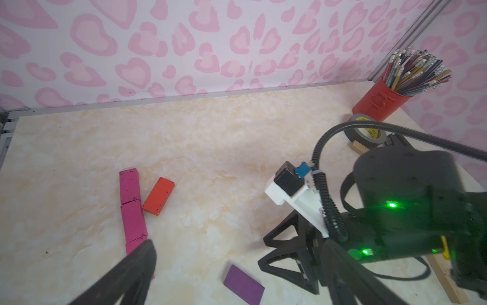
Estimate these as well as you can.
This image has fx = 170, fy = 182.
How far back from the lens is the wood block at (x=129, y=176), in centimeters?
About 31.9 cm
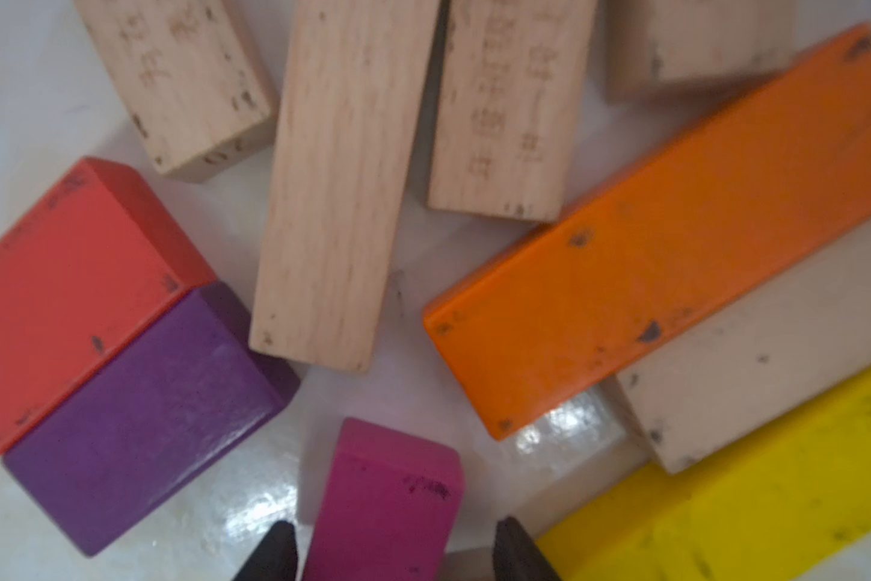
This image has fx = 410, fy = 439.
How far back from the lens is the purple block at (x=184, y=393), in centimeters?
About 8.4 cm
